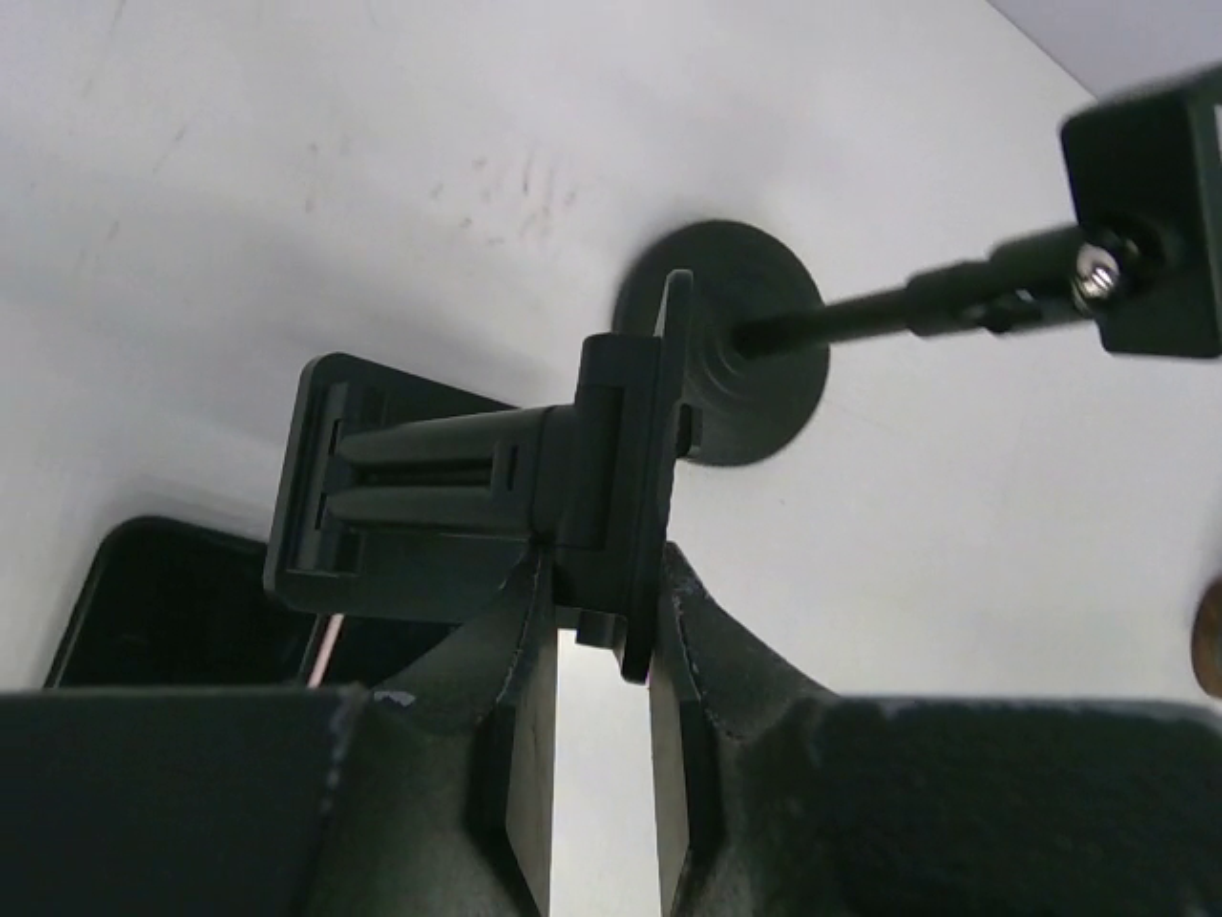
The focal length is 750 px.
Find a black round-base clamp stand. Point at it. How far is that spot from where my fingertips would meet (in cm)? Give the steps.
Where the fingertips would meet: pixel (606, 557), depth ~ 14.9 cm
Black round-base clamp stand: pixel (757, 402), depth ~ 34.2 cm
Ahead = object depth - fingertip depth = 34.2 - 14.9 = 19.3 cm
Right of the fingertips ~ 6.6 cm
Down from the fingertips ~ -4.8 cm
Distance = sqrt(ahead**2 + right**2 + down**2) = sqrt(19.3**2 + 6.6**2 + (-4.8)**2) = 21.0 cm
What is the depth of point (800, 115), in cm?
37.0
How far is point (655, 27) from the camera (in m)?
0.334
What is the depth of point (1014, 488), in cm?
44.3
